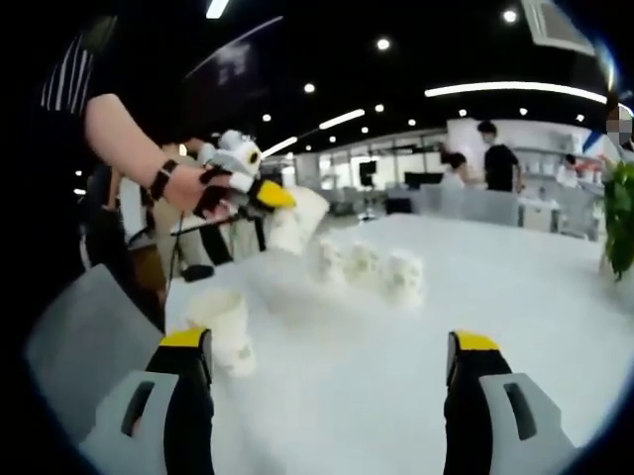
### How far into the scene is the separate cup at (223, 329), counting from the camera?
0.173 meters

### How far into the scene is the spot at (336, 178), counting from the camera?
5.548 meters

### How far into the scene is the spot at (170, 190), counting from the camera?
0.267 meters

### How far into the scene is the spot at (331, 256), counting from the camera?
0.423 meters

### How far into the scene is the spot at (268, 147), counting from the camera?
5.495 meters

